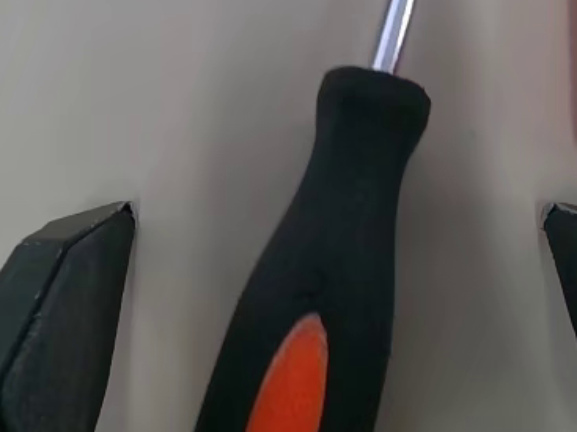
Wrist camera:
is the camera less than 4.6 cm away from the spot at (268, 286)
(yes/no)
no

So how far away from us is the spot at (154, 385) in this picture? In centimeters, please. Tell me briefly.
About 9.6 cm.

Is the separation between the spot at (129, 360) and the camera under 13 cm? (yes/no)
yes

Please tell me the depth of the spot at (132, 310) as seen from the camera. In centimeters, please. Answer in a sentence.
It's roughly 9.9 cm from the lens.

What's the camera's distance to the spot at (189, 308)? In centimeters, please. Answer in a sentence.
It's about 9.9 cm away.

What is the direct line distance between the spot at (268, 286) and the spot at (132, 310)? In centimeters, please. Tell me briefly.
Around 2.7 cm.

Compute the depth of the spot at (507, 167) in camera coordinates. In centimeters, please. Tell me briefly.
Looks like 10.5 cm.

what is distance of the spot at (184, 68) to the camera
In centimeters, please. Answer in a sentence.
It's roughly 10.9 cm from the lens.

